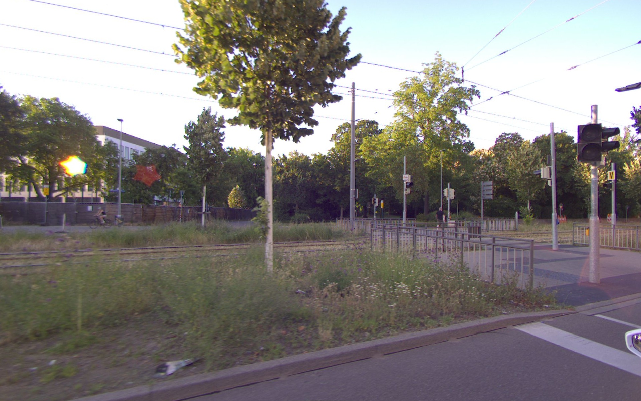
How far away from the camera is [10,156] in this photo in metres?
48.2

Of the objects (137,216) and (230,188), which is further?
(230,188)

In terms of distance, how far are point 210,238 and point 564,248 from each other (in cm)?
1428

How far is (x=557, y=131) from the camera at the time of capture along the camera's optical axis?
48999mm

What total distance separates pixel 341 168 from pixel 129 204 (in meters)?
26.2

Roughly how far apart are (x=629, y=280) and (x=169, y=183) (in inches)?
1801

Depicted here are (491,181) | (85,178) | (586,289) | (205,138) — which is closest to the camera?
(586,289)

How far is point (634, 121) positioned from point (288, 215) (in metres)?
38.8

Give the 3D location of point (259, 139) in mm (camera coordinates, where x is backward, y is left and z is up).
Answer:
(-6308, 1226, 1161)

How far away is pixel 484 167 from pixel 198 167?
38564 mm

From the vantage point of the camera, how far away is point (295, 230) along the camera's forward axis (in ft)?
52.6

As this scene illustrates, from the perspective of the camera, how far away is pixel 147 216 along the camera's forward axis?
1374 inches

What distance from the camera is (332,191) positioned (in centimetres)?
4571

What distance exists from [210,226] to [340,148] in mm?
30011

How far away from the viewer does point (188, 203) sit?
4959 cm

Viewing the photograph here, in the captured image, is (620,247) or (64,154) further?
(64,154)

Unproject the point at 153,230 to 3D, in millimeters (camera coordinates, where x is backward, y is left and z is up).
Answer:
(-15289, 7874, -1234)

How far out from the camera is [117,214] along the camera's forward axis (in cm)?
2652

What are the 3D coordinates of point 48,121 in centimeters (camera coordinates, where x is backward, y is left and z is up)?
(-4875, 4072, 1162)

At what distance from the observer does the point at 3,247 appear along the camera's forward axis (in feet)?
38.2

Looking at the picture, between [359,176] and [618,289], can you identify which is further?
[359,176]

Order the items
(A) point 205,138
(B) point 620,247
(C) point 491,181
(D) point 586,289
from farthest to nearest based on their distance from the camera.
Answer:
(C) point 491,181
(A) point 205,138
(B) point 620,247
(D) point 586,289

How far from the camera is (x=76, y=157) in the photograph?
52.0 meters
